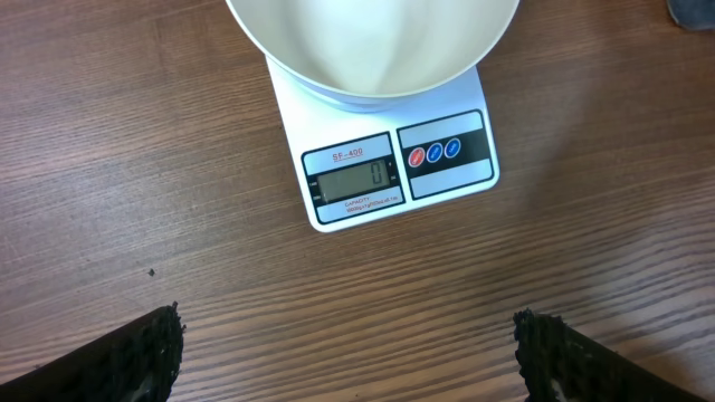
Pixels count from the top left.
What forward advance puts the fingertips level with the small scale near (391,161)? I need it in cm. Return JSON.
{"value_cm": 18.7}
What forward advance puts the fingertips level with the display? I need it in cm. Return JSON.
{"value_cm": 18.0}
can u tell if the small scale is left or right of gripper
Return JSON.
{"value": "right"}
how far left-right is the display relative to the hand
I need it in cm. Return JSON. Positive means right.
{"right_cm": 0.4}
